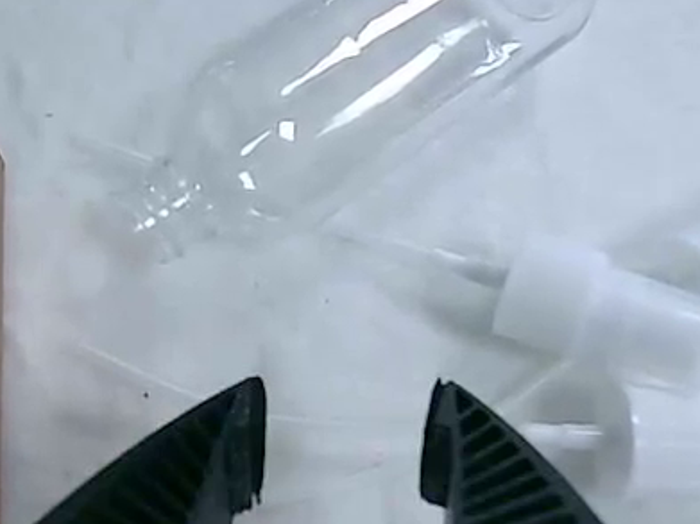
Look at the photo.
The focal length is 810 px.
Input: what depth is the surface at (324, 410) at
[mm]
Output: 179
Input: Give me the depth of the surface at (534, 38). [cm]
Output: 21.6
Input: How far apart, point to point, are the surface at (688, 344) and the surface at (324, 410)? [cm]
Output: 7.5
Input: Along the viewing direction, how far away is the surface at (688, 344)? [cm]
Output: 16.6
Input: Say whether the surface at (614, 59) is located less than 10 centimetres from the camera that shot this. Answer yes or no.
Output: No
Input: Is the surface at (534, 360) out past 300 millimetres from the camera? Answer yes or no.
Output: No
